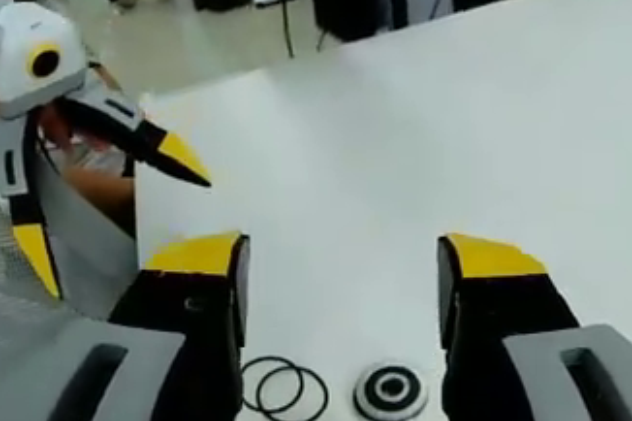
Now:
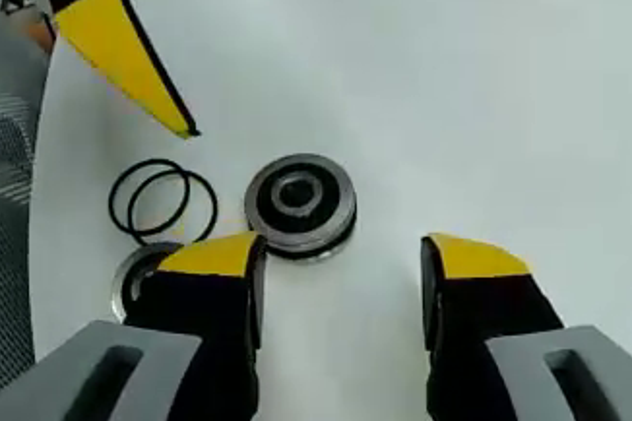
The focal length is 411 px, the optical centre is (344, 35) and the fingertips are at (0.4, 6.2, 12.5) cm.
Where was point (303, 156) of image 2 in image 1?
[394, 360]
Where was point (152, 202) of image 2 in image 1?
[274, 390]
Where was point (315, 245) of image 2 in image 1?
[402, 416]
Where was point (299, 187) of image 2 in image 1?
[394, 383]
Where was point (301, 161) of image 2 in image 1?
[393, 365]
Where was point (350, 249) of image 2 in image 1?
[425, 414]
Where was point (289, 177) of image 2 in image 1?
[386, 376]
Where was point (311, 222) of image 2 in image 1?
[401, 404]
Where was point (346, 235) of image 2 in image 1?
[423, 407]
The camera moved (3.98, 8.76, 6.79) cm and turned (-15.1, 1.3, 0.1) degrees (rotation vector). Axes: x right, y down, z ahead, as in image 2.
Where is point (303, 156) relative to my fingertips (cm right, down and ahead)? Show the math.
In image 1: (394, 360)
Lens distortion: too large to triangulate
Depth by eye ≈ 15.7 cm
Right of the camera ≈ -1.6 cm
Down from the camera ≈ 4.8 cm
From the fingertips = (right, down, depth) - fingertips = (-1.6, 4.8, 15.7) - (0.4, 6.2, 12.5) = (-2.0, -1.4, 3.2) cm
Between the fingers? no
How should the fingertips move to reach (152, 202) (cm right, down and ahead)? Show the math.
In image 1: (274, 390)
Lens distortion: significant, but it mostly cancels in the depth
Corrected for the turn = (274, 390) rotated by (15.1, -1.3, -0.1) degrees = (277, 234)
Disparity in x = 277 - 152 = 125 px
Pixels from centre = 277 - 344 = -67 px
Depth = (focal length × move right - pixels from centre × move ahead) / disparity = (411 × 3.98 - (-67) × 6.79) / 125 = (1635.78 - (-454.93)) / 125 = 2090.71 / 125 = 16.7 cm
Right of the camera ≈ -9.0 cm
Down from the camera ≈ 7.9 cm
From the fingertips = (right, down, depth) - fingertips = (-9.0, 7.9, 16.7) - (0.4, 6.2, 12.5) = (-9.4, 1.7, 4.2) cm
Between the fingers? no
